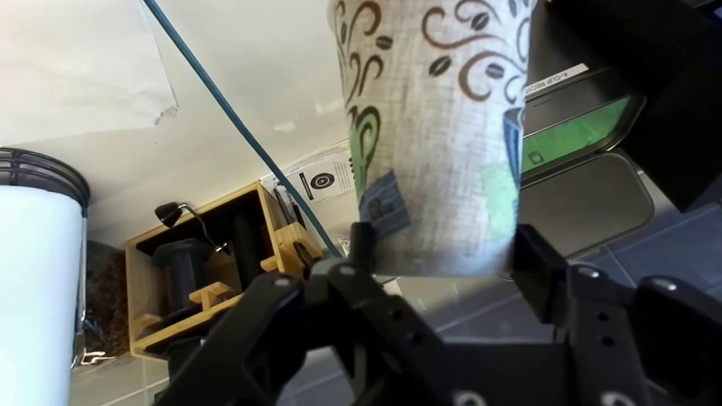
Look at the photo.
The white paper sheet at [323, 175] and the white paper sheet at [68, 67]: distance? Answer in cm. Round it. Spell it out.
Thirty-nine centimetres
